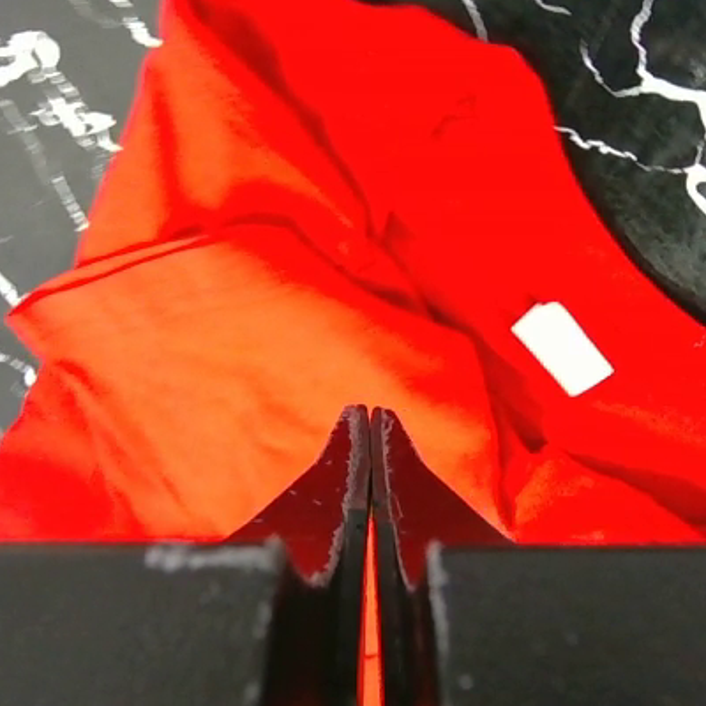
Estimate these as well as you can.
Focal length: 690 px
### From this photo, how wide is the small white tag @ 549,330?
14 mm.

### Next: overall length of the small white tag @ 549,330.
27 mm.

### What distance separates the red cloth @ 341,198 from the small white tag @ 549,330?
68 mm.

